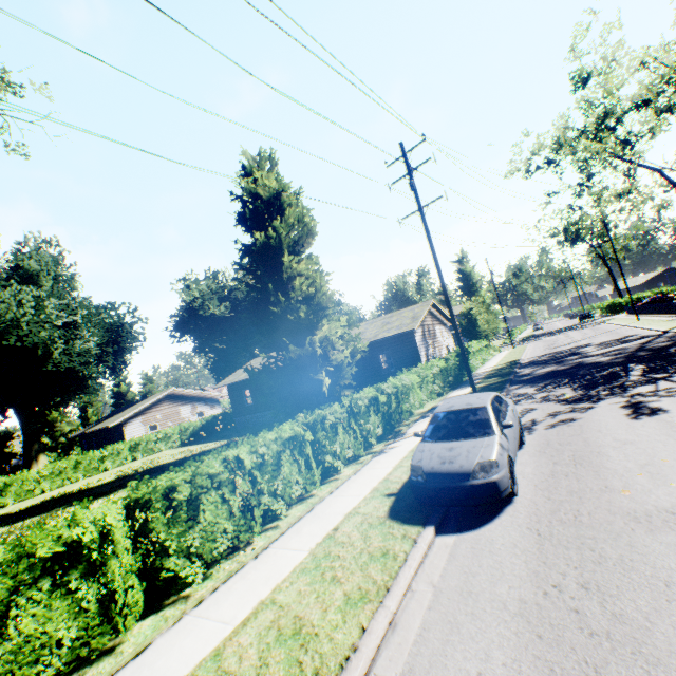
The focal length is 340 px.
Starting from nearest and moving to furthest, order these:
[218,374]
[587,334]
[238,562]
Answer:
[238,562]
[587,334]
[218,374]

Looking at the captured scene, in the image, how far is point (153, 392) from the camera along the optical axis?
62.7 metres

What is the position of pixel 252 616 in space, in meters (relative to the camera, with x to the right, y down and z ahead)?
(-1.22, 3.99, 4.84)

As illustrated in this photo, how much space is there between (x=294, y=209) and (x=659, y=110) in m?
27.3

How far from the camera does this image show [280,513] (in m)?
8.69

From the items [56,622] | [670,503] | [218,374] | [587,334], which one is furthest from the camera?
[218,374]

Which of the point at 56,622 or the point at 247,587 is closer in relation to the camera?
the point at 56,622

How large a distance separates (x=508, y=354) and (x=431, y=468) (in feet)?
109

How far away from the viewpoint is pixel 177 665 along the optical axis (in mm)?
4289

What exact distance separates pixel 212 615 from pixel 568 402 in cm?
1220

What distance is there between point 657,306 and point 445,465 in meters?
43.0

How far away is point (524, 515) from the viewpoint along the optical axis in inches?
226

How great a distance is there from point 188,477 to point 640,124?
38507 millimetres

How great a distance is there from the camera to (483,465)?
6.20 m

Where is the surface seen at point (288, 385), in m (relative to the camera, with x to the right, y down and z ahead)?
(-3.38, 3.23, 23.25)

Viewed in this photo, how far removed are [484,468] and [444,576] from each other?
81.6 inches

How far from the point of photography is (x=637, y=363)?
15.1m

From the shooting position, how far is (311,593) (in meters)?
5.02

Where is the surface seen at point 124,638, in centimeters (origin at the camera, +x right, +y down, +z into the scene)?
(-335, 470, 529)

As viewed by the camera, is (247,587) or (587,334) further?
(587,334)

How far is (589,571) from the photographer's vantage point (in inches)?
164

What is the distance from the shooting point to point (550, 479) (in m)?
6.77

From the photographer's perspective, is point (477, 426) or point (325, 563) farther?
point (477, 426)
